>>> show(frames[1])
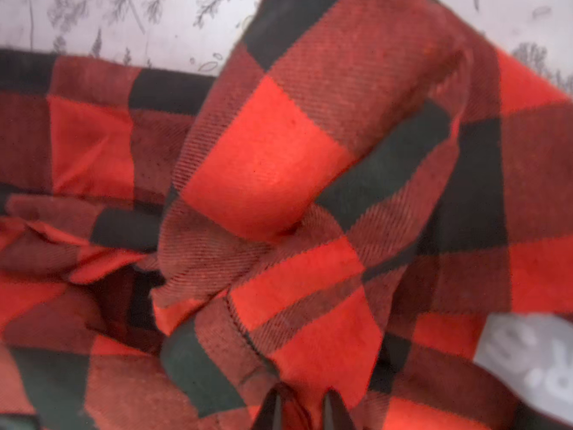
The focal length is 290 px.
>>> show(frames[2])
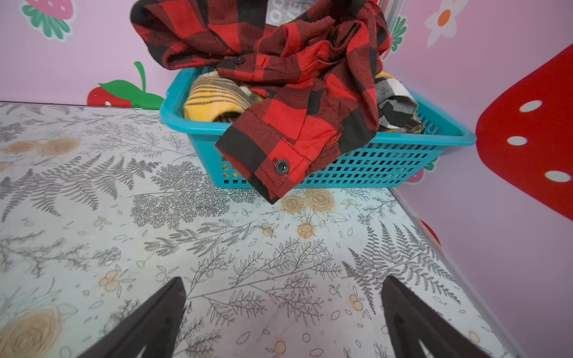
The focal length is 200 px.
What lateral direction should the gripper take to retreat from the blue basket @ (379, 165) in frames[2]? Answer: left
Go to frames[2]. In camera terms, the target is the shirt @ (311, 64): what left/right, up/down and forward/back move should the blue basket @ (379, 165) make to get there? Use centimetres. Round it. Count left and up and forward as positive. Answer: [+9, +10, -5]
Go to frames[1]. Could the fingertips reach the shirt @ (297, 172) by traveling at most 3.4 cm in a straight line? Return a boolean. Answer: False
